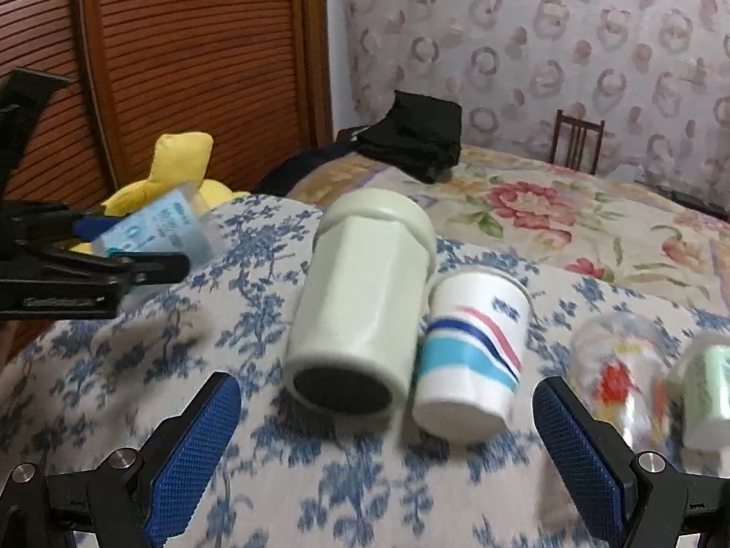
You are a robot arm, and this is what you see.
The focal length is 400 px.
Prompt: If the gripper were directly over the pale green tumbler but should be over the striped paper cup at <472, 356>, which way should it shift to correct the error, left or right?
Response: right

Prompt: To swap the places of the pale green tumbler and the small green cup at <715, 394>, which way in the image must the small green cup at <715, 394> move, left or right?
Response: left

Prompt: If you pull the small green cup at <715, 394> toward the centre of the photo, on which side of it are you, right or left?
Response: left

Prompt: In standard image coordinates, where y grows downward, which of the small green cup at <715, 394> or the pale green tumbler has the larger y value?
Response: the small green cup

